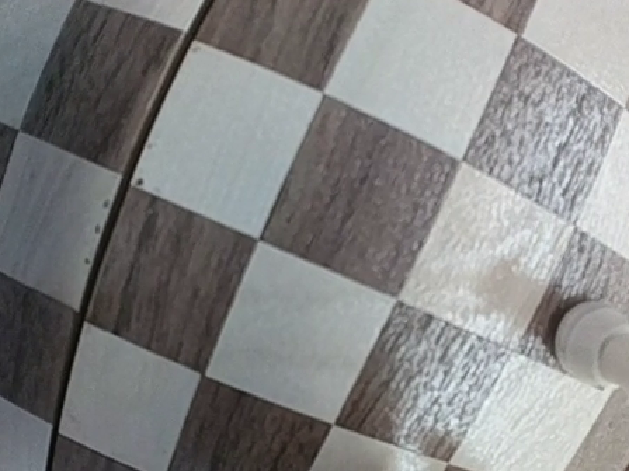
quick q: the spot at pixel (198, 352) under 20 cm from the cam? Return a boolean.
True

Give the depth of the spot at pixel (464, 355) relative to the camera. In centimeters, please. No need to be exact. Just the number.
9

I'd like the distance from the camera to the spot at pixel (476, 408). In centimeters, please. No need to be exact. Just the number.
10

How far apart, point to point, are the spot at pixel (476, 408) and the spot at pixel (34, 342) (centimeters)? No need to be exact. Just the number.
10

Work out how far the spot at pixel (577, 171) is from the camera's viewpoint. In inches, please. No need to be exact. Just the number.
4

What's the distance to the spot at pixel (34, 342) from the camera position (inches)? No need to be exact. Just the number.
4

